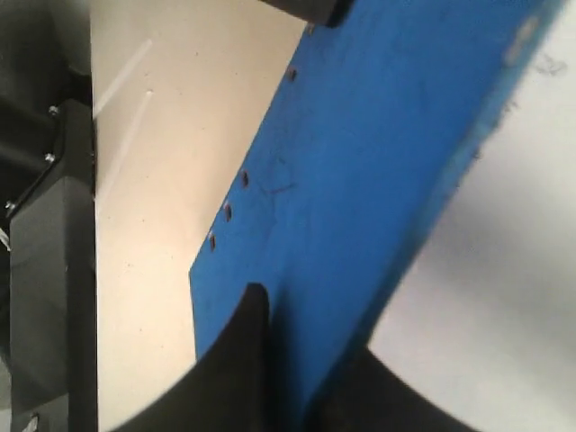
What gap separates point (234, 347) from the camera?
8.4 cm

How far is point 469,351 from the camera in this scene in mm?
148

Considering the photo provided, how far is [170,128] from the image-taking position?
1.065 ft

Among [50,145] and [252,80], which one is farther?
[50,145]

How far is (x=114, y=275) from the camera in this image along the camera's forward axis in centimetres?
30.7

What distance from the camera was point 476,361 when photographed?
14.5 cm

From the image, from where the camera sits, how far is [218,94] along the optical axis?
0.297 meters

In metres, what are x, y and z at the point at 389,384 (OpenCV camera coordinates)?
(0.016, 0.030, 0.071)

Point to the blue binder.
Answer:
(360,162)

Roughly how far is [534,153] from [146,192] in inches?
9.72

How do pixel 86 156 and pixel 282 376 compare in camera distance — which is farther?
pixel 86 156

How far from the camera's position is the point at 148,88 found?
1.212ft

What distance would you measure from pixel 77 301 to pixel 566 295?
0.980ft

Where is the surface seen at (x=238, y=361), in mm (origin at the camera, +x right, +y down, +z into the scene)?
(-9, 29, 79)

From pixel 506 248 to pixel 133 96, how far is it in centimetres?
32.6

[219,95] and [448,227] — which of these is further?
[219,95]

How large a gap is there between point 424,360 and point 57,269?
28.5cm

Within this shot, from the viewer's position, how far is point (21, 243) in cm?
38.3
